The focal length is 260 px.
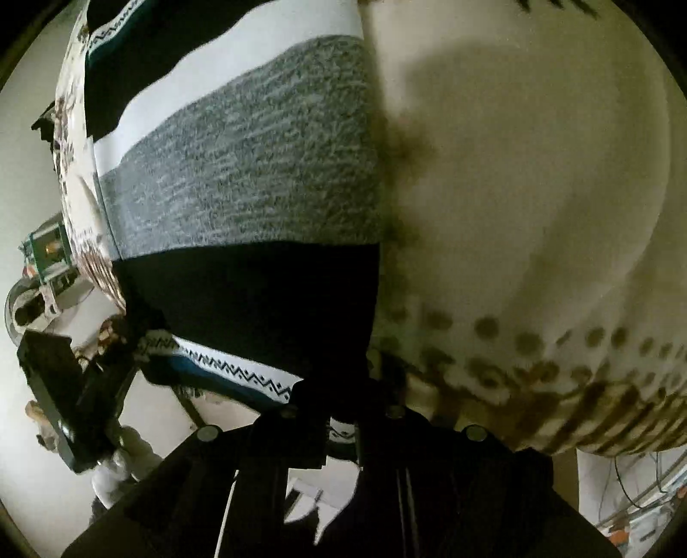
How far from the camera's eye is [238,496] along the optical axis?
50 millimetres

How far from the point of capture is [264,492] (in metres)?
0.053

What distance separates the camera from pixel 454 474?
5.8cm

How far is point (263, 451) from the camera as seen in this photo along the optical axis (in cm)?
7.0

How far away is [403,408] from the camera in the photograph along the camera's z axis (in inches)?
3.60

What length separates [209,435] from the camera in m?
0.072

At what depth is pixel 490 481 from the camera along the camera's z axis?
5.1cm

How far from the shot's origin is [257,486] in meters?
0.055
